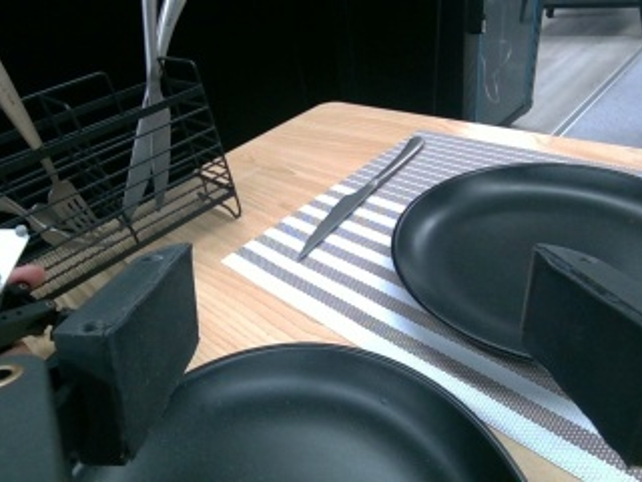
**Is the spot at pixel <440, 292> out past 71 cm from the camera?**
No

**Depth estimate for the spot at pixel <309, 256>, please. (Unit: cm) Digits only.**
36.2

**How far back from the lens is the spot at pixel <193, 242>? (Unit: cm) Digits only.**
40.8

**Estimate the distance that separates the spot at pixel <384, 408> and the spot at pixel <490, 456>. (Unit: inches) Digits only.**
2.1

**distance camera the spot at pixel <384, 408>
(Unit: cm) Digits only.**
21.4

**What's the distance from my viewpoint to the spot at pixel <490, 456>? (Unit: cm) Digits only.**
17.5

